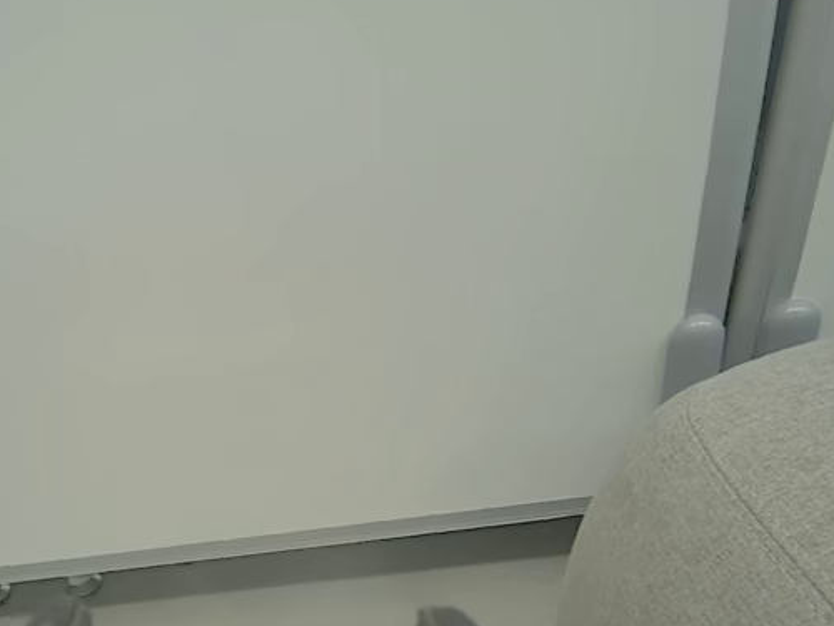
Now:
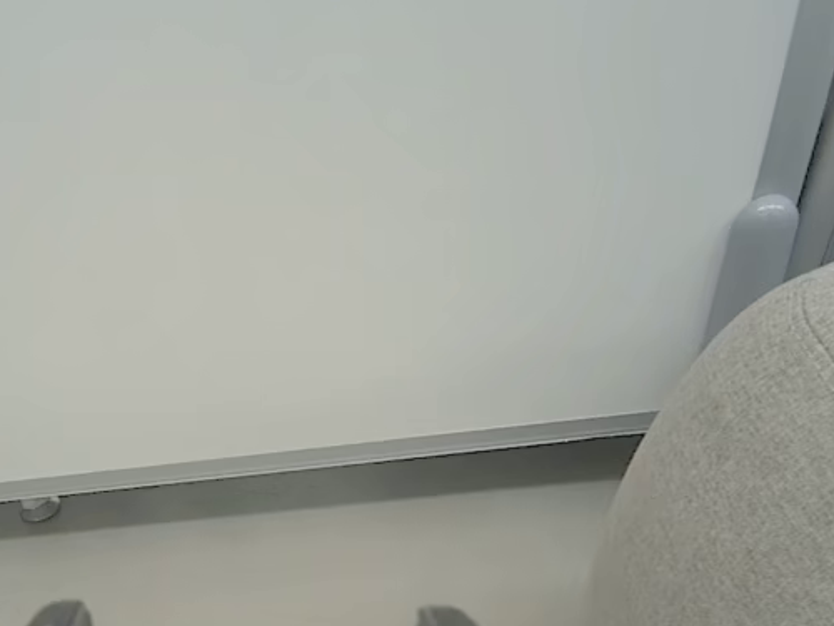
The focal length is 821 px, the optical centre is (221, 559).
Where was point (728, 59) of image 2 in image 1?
[652, 210]
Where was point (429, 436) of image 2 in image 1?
[426, 516]
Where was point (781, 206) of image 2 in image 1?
[709, 322]
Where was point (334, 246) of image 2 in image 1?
[339, 360]
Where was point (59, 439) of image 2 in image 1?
[105, 522]
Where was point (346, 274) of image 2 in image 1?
[350, 382]
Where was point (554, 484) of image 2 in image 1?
[539, 557]
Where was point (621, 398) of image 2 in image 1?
[590, 481]
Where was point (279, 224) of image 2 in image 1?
[294, 343]
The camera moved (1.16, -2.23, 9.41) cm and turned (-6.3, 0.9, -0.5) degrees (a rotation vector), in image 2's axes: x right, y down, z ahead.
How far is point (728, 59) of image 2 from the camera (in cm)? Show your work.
In image 1: (652, 210)
Lens distortion: too large to triangulate
Depth ~ 44.8 cm
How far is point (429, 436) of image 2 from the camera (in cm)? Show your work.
In image 1: (426, 516)
Lens distortion: small
Corrected for the turn = (426, 516) rotated by (6.3, -0.9, 0.5) degrees = (415, 427)
Shift in x = 415 - 429 = -14 px
Pixels from centre = 415 - 221 = 194 px
Depth = (focal length * move right - pixels from centre * move ahead) / shift = (821 * 1.16 - 194 * 9.41) / (-14) = (952.36 - 1825.54) / (-14) = -873.18 / (-14) = 62.4 cm
